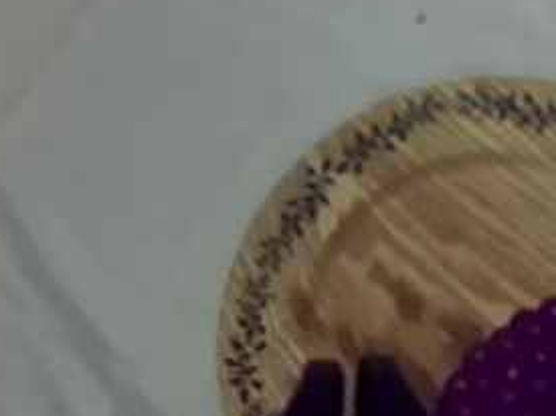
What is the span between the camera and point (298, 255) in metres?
0.519

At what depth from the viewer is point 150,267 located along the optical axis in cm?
56.5

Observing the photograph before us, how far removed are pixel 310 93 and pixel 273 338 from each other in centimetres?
17.8

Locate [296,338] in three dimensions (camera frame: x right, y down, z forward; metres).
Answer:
(0.011, 0.084, 0.501)

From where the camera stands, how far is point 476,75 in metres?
0.514

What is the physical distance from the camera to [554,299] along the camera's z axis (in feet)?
1.436

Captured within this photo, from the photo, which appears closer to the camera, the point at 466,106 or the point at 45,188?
the point at 466,106

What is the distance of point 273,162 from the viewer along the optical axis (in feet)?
1.813

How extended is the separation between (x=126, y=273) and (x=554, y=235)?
0.305m

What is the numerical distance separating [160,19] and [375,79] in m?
0.182

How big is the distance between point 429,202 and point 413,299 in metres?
0.064

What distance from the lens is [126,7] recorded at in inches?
23.47

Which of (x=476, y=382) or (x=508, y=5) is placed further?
(x=508, y=5)

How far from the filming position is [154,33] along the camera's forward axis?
23.67 inches

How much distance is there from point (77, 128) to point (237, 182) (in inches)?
5.49

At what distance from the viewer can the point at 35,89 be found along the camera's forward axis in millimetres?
580

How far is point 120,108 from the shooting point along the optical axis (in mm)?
597

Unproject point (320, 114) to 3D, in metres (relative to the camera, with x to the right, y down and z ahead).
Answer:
(0.030, -0.066, 0.552)

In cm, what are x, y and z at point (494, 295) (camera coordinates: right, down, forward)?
(13.2, 5.4, 46.6)

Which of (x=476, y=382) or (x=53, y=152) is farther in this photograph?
(x=53, y=152)

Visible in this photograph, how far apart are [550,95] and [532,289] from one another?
0.422 feet
